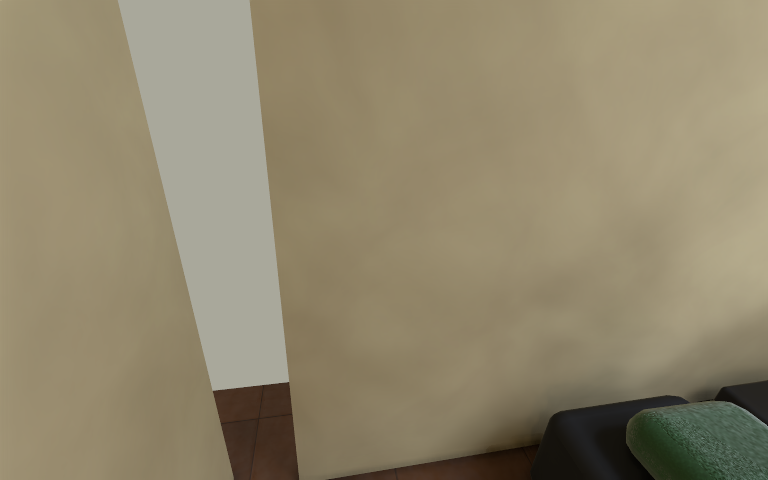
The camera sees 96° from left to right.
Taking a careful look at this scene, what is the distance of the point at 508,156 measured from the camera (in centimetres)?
71.8

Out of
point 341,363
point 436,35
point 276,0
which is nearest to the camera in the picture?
point 276,0

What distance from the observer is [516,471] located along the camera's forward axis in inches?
44.82

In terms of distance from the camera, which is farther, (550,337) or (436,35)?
(550,337)

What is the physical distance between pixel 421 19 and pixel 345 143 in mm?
239

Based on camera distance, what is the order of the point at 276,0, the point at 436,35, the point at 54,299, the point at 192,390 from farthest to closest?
the point at 192,390
the point at 436,35
the point at 276,0
the point at 54,299

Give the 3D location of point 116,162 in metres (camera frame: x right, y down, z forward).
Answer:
(-0.393, -0.114, 0.514)

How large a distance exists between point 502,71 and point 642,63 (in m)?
0.293

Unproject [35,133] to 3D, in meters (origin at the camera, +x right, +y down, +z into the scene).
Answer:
(-0.365, -0.112, 0.366)

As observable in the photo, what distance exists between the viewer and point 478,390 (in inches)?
40.72

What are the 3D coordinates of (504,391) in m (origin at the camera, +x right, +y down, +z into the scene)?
(0.365, 0.459, 1.059)

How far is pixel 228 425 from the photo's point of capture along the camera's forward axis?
1236 mm

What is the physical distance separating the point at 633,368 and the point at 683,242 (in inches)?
18.12

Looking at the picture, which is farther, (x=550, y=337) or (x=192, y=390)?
(x=550, y=337)

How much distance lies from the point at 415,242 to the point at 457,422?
2.175 ft

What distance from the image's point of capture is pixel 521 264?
851 millimetres

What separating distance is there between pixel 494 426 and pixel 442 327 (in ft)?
1.613

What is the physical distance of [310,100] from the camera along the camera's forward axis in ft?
1.977

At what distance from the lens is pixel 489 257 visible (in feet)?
2.703

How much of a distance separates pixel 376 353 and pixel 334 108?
0.594 m

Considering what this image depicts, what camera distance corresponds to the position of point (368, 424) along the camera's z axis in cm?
101.0

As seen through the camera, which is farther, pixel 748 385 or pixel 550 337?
pixel 748 385

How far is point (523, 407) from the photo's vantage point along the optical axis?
1113mm
